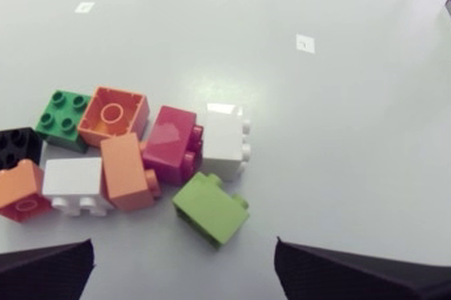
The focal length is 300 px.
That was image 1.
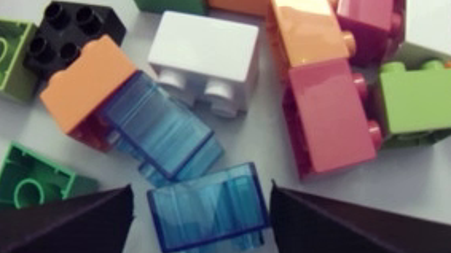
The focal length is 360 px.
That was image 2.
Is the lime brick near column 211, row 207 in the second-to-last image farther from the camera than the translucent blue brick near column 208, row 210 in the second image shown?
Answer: Yep.
